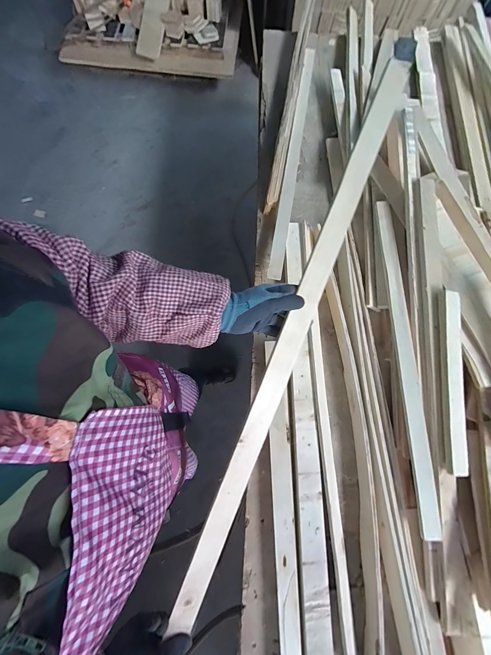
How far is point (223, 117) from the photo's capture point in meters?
1.607

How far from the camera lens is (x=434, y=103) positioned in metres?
0.861

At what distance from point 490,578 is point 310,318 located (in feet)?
1.861

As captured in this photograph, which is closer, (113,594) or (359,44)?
(113,594)

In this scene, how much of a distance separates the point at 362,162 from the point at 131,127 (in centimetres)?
168.8

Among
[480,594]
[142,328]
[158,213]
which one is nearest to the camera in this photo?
[142,328]

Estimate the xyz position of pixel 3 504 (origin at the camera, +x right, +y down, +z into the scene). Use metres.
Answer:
(-0.144, 0.106, 0.152)

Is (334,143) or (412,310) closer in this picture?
(412,310)

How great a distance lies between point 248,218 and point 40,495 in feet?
4.666

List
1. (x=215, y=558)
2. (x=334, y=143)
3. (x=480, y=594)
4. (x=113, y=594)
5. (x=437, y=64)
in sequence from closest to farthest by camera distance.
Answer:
(x=113, y=594) < (x=215, y=558) < (x=480, y=594) < (x=334, y=143) < (x=437, y=64)

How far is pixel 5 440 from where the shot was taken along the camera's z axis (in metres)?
0.150

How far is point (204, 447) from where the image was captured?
3.903 feet

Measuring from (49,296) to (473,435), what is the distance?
74.1 centimetres

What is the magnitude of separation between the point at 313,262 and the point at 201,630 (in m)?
1.457

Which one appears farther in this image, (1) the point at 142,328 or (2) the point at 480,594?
(2) the point at 480,594

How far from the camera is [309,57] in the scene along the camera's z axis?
3.057 ft

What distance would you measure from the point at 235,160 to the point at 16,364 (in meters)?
1.706

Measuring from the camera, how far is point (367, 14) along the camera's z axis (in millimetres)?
983

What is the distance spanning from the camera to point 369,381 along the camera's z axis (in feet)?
1.927

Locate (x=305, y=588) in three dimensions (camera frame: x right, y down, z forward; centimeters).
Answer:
(11.9, 51.6, 50.3)

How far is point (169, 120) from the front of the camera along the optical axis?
1.591m

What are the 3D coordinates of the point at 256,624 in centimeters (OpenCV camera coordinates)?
(2.2, 59.4, 51.0)

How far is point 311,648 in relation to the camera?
1.551 ft
